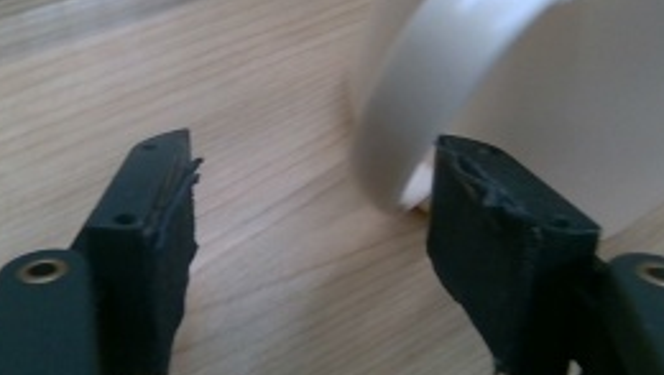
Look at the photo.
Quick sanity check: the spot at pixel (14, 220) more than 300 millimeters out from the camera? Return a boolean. False
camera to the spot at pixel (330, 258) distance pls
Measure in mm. 139
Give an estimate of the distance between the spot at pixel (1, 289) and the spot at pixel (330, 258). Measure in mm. 87
